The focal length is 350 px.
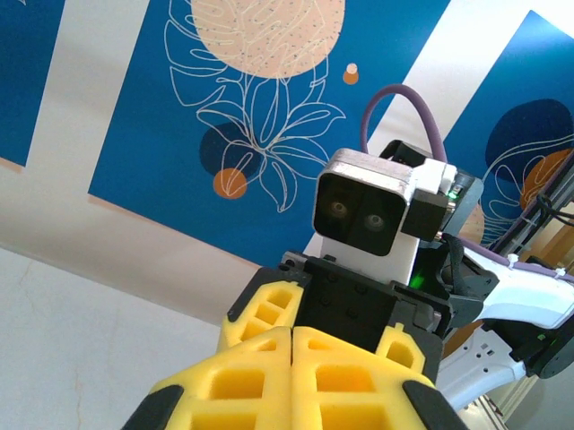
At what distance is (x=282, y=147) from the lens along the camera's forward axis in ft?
2.07

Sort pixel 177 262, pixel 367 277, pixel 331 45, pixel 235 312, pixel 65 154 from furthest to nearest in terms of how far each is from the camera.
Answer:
1. pixel 177 262
2. pixel 65 154
3. pixel 331 45
4. pixel 367 277
5. pixel 235 312

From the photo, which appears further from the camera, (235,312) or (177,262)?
(177,262)

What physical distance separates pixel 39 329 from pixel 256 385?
0.59 m

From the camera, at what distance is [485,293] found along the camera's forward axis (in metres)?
0.30

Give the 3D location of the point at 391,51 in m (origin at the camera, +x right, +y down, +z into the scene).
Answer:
(0.171, -0.269, 0.578)

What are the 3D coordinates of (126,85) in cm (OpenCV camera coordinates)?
(-26.6, -21.3, 57.9)

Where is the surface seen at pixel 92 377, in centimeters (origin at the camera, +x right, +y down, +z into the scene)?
(-27.4, 23.0, 49.2)

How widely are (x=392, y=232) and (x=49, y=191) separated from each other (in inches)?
26.86

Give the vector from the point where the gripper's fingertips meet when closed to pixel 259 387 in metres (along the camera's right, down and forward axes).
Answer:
(-0.007, 0.001, -0.021)

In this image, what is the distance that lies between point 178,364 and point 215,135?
15.38 inches

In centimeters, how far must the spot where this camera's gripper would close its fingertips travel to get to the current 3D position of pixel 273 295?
7.9

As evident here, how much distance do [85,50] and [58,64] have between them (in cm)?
5.1

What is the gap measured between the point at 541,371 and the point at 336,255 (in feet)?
1.26

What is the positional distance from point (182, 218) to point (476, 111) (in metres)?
0.57

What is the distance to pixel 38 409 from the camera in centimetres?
42.8

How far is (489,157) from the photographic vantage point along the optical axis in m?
0.66

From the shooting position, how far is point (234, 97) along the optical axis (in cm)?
59.5

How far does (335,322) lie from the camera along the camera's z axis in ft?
0.63

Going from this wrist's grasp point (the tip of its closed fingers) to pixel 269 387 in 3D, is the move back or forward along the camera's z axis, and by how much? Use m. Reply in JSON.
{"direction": "back", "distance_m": 0.028}

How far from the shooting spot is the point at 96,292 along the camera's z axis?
626 millimetres

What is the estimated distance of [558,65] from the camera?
0.60 m

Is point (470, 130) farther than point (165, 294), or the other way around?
point (165, 294)

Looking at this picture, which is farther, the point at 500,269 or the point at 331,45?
the point at 331,45

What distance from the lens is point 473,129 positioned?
0.63m

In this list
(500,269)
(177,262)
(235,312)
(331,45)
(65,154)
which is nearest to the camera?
(235,312)

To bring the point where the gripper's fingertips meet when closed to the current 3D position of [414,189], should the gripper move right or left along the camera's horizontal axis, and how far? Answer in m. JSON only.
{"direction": "right", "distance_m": 0.055}
